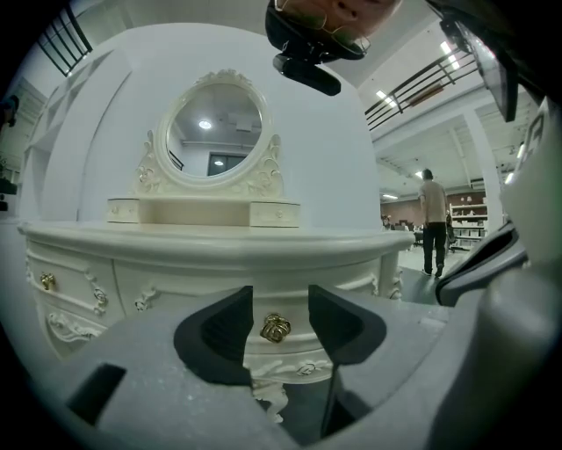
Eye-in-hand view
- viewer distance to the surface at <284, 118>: 57.6 centimetres
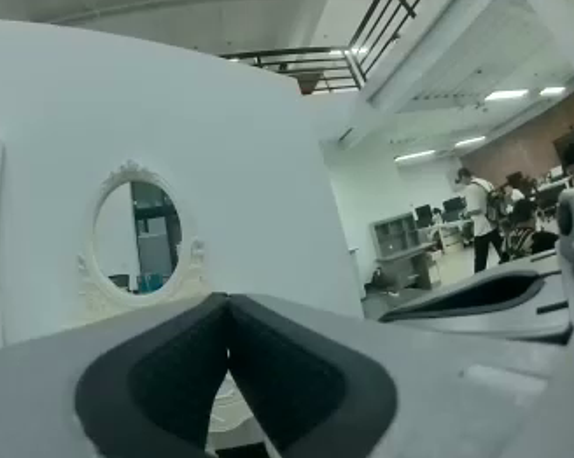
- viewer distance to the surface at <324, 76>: 360.1 centimetres
